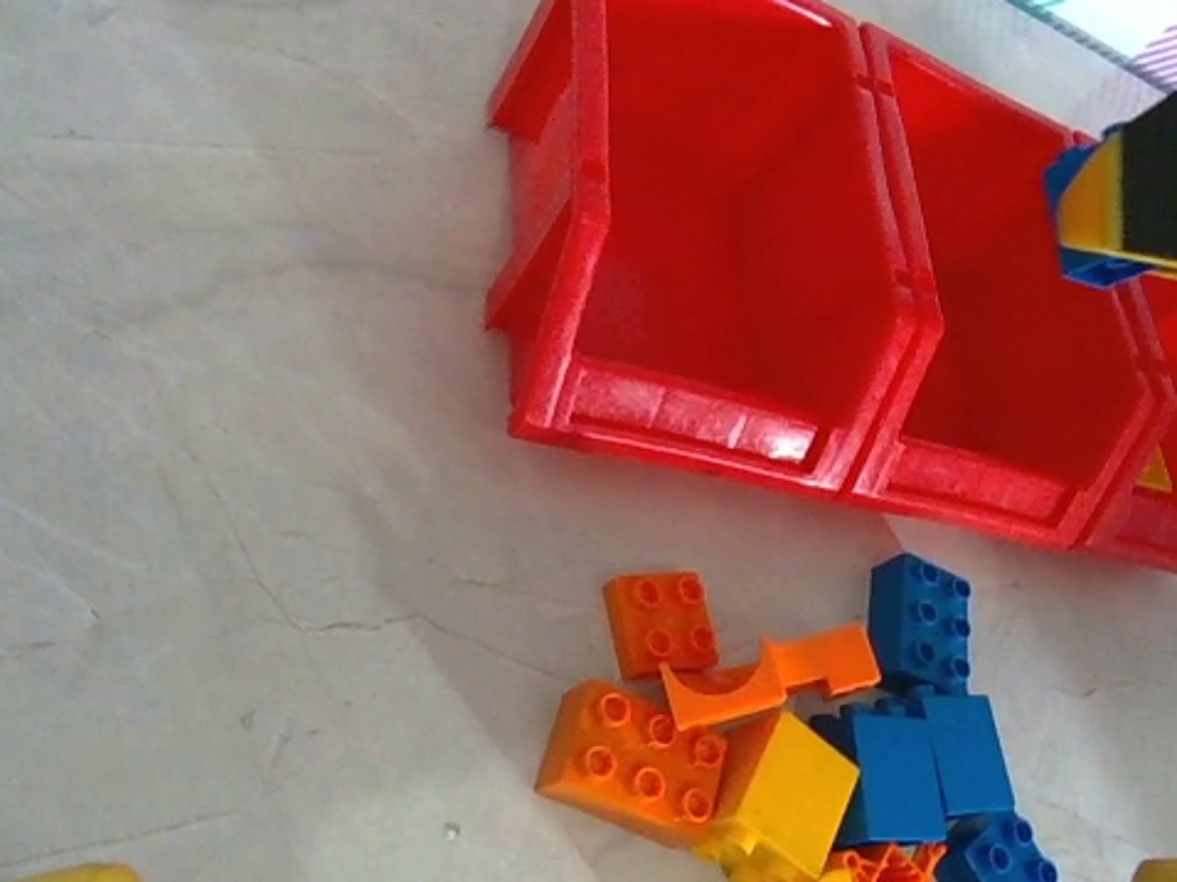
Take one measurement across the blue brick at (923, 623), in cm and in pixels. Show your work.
Real size ≈ 3.7 cm
Endpoints: (870, 623), (968, 623)
Size in the image = 968 − 870 = 98 px
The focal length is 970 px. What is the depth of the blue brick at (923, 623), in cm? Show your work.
Distance = focal length × real size / size in the image = 970 × 3.7 / 98 = 36.6 cm
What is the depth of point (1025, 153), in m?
0.410
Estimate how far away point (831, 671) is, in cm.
29.6
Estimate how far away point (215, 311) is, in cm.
28.1
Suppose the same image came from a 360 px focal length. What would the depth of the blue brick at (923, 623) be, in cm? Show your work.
Distance = focal length × real size / size in the image = 360 × 3.7 / 98 = 13.6 cm
